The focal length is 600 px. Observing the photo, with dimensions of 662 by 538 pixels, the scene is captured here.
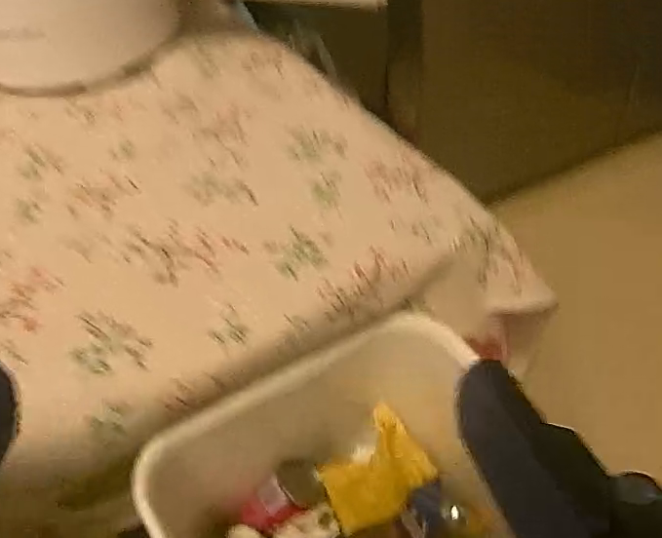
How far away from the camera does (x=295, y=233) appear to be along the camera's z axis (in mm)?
386

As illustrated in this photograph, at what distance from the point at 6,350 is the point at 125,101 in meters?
0.266

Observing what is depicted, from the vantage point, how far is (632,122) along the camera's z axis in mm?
867

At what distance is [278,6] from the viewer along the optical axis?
33.86 inches

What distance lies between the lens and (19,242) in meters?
0.381

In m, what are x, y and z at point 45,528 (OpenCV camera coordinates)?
(-0.188, 0.186, 0.354)

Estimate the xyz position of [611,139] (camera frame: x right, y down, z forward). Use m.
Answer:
(0.454, -0.191, 0.871)

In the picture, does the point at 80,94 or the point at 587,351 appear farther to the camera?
the point at 587,351

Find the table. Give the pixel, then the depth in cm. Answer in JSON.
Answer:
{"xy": [39, 219], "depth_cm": 39.5}

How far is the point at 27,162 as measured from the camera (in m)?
0.441

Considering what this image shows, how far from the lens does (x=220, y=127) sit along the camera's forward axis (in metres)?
0.468

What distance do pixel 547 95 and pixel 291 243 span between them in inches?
19.69

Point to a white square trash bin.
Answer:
(197, 531)

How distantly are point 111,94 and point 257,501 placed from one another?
0.375m

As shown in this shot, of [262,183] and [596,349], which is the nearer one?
[262,183]

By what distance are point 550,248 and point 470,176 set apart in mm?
158

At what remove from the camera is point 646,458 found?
59.2 centimetres

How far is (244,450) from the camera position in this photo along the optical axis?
39.3 cm

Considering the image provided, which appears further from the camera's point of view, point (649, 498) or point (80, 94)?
point (80, 94)
